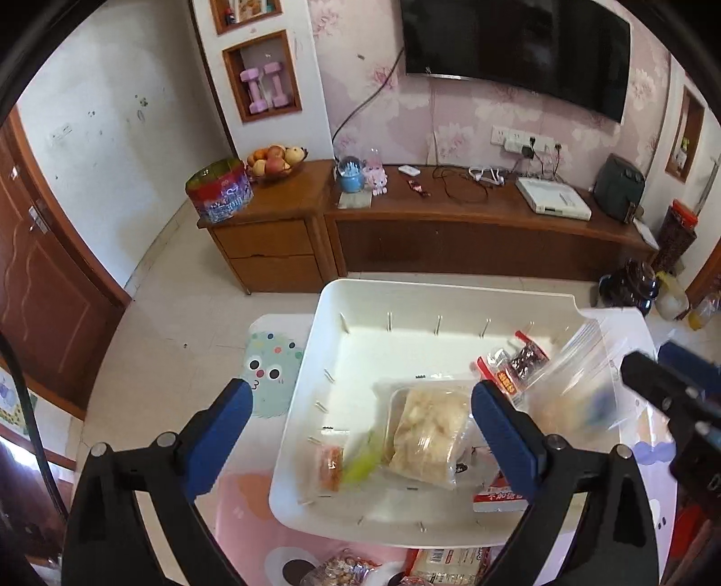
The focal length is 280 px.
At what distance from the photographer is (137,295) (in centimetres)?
145.7

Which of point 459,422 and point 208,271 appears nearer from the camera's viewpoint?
point 459,422

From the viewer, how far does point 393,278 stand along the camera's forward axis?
4.139 ft

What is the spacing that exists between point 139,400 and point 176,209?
62.60 inches

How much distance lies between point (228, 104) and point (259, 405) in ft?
3.972

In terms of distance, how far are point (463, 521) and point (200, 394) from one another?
114.9 centimetres

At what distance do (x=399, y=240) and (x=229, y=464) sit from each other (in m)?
1.002

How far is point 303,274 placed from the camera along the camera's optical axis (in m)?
1.132

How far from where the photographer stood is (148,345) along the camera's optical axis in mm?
1202

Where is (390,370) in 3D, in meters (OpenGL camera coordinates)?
(0.037, -0.075, -0.316)

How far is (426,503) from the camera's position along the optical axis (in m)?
0.220

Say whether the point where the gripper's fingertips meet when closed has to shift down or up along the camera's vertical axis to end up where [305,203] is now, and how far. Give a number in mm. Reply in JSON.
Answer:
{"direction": "up", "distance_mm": 378}

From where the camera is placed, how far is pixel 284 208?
87.6cm

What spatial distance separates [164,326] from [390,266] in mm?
1255

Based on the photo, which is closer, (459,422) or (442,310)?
(459,422)

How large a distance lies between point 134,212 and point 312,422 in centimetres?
208.4

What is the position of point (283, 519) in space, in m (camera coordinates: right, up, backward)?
(-0.057, -0.165, -0.161)

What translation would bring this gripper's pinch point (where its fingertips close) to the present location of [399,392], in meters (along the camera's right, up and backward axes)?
(0.041, -0.051, -0.133)

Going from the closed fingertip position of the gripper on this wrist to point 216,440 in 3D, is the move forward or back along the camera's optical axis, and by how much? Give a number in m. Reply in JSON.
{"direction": "back", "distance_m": 0.055}

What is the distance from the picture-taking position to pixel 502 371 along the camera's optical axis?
0.284 metres

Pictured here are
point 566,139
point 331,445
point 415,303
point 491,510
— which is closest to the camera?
point 491,510

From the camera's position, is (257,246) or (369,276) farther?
(369,276)

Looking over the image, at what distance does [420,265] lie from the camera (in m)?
1.210

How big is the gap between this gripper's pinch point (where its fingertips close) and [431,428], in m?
0.116

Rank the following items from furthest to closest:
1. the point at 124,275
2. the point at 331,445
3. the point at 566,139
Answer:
the point at 124,275
the point at 566,139
the point at 331,445

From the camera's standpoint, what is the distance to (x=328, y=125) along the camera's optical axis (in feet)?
3.196

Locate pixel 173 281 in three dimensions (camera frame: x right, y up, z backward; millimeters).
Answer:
(-1164, 154, -1468)
